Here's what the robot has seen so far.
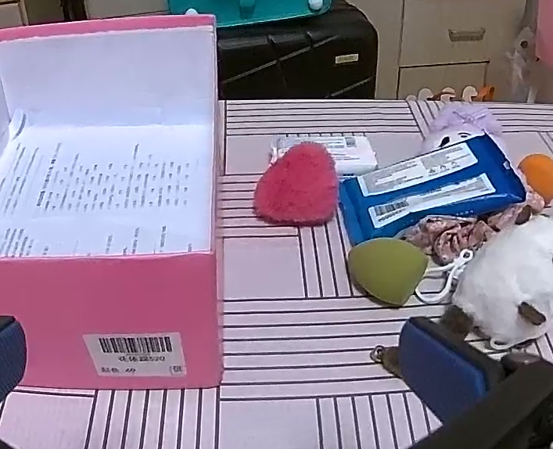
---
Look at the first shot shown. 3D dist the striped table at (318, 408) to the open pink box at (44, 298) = 15.5 cm
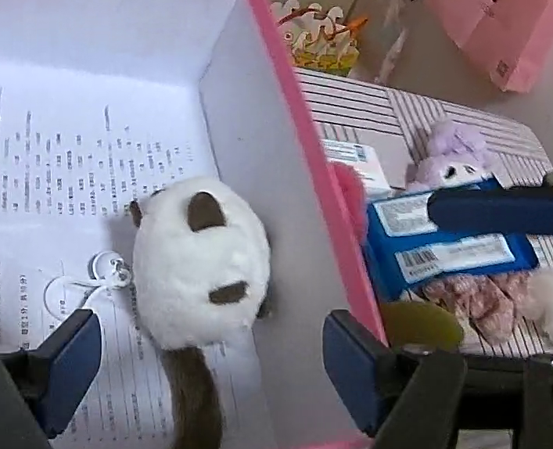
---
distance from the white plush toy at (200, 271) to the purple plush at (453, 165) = 25.7 cm
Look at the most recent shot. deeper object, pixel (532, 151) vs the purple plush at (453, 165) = pixel (532, 151)
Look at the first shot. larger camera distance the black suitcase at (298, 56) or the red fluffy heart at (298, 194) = the black suitcase
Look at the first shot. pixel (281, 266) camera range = 39.0 cm
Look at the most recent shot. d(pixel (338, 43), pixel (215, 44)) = 96.2 cm
